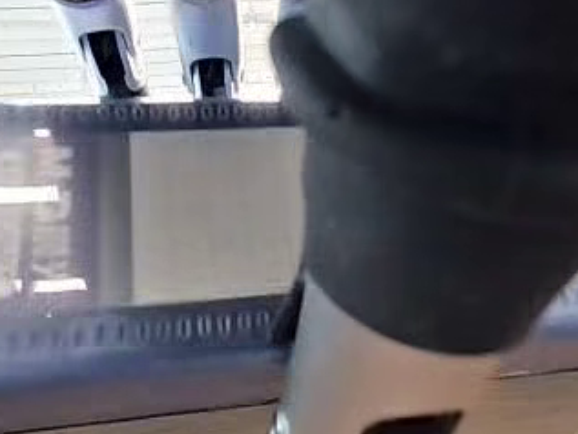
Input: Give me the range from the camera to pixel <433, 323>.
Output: 6.2 cm
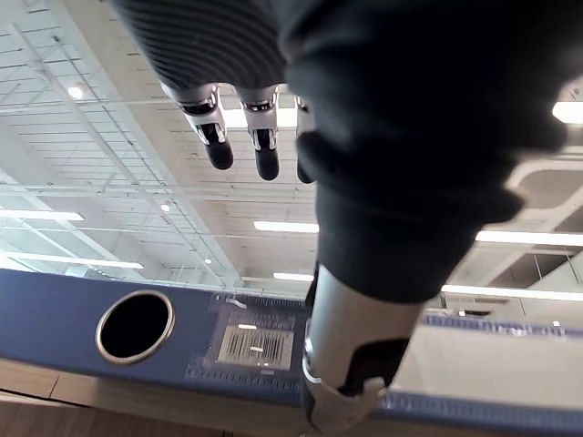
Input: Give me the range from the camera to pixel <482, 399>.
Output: 12.7 cm
